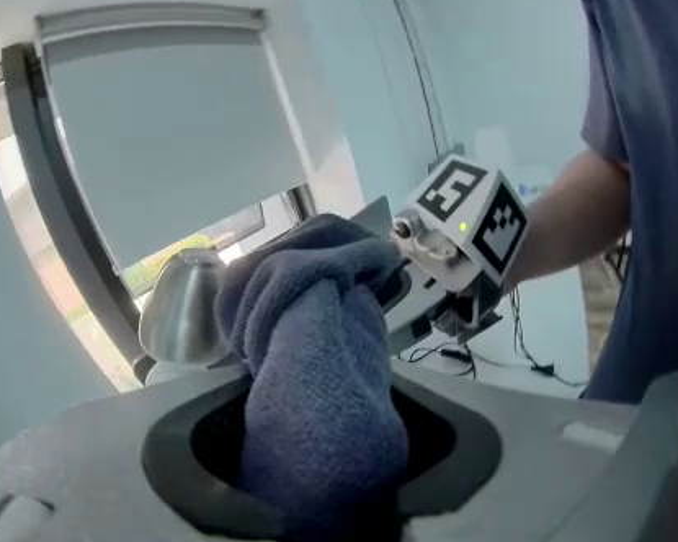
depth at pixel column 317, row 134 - 0.78 m
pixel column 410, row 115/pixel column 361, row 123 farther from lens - pixel column 410, row 115
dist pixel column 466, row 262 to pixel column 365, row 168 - 0.77 m
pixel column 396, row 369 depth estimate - 0.10 m
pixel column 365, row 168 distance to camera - 0.85 m
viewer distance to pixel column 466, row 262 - 0.18 m
